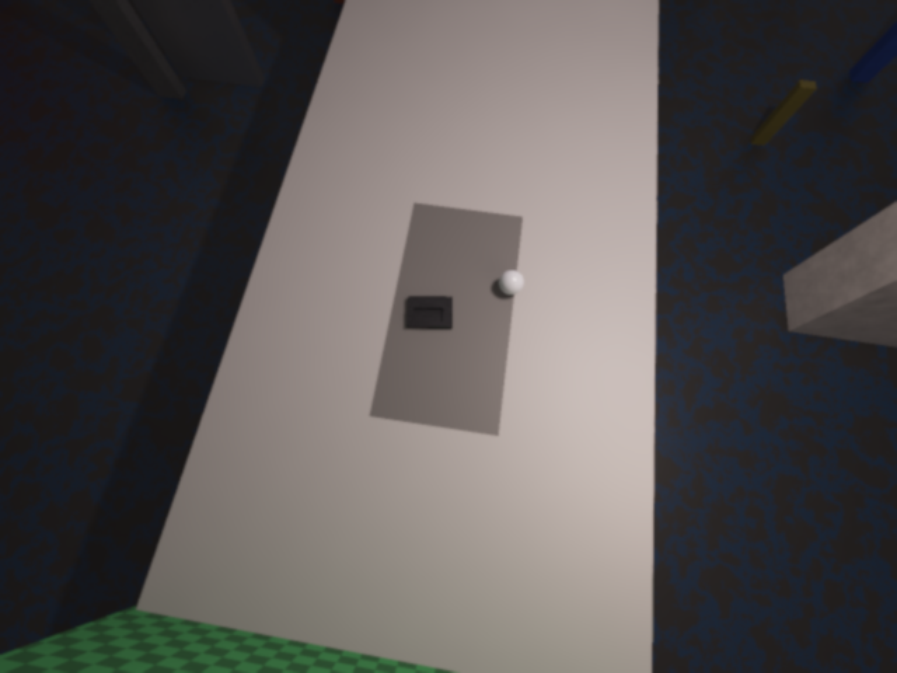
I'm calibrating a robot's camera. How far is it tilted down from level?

71°.

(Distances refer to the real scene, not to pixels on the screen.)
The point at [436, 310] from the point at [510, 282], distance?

164 millimetres.

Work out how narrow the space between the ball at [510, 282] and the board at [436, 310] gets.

100 millimetres.

